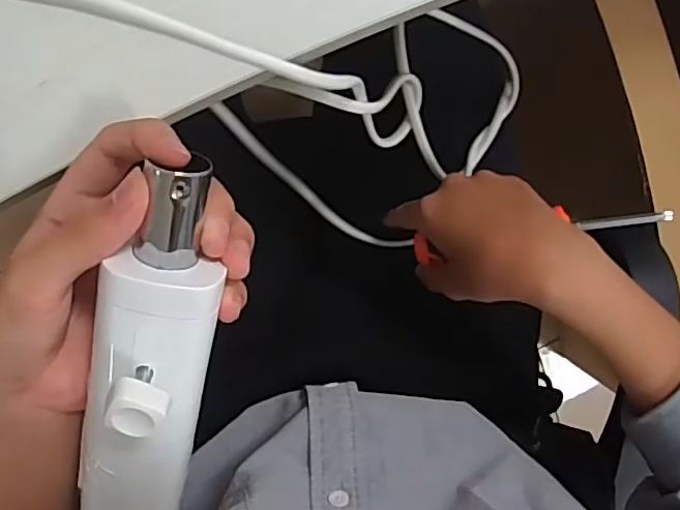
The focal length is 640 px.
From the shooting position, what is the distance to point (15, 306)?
217 millimetres

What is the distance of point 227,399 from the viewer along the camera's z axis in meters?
0.412

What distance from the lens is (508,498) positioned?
337mm

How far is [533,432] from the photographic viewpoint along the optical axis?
0.449 meters

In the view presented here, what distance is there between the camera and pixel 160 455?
9.83 inches

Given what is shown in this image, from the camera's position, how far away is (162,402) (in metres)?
0.211

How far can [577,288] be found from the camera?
1.098ft

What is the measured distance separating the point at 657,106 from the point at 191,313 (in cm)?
45.4

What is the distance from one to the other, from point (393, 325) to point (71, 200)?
0.994ft

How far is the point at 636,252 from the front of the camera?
48.9 cm

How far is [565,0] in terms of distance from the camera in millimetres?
603

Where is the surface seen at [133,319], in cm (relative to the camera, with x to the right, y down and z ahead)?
(-7.4, 2.3, 22.0)

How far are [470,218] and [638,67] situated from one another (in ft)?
0.818

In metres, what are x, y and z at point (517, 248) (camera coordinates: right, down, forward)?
(0.101, -0.004, 0.350)

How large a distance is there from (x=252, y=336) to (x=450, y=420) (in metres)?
0.162

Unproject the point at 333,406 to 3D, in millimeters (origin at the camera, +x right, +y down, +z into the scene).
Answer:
(-2, 89, 370)
